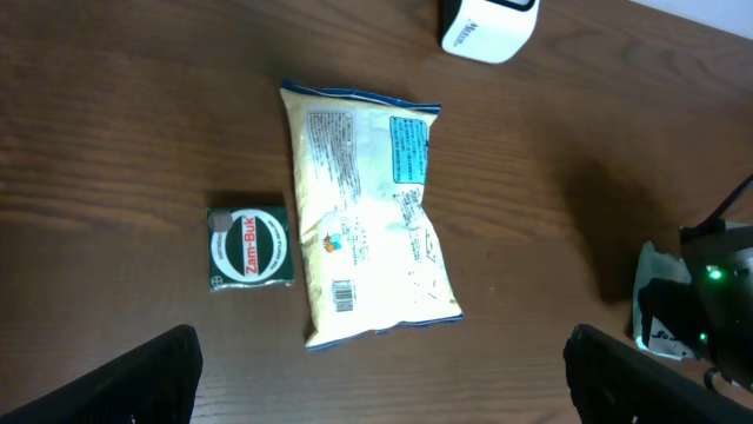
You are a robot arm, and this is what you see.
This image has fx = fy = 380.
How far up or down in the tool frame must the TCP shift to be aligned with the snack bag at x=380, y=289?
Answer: down: 11.7 cm
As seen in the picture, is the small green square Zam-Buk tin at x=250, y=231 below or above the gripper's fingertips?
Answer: above
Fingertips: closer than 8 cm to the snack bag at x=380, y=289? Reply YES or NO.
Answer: NO
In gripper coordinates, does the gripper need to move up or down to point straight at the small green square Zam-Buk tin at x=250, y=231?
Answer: down
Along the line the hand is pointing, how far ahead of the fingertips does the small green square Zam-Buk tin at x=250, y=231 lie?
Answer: about 18.7 cm
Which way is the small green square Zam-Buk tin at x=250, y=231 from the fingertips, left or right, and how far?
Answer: left: 10.0 cm
